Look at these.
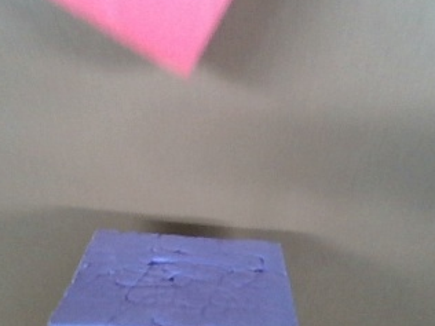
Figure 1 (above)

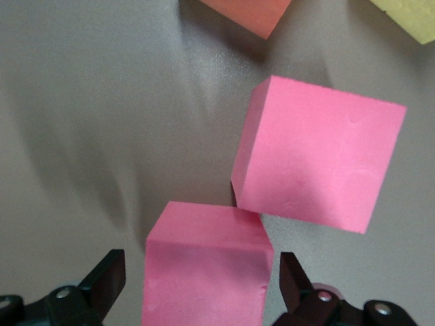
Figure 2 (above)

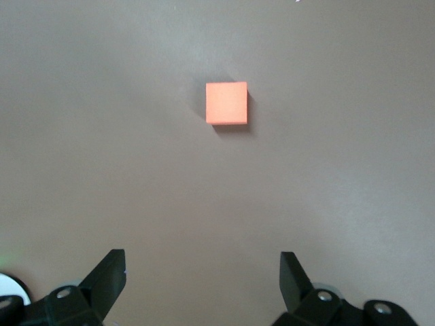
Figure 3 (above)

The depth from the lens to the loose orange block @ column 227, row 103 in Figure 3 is 39.9 centimeters.
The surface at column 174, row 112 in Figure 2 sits 16.8 centimeters from the camera.
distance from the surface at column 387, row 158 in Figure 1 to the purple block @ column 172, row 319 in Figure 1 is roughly 11.6 centimeters
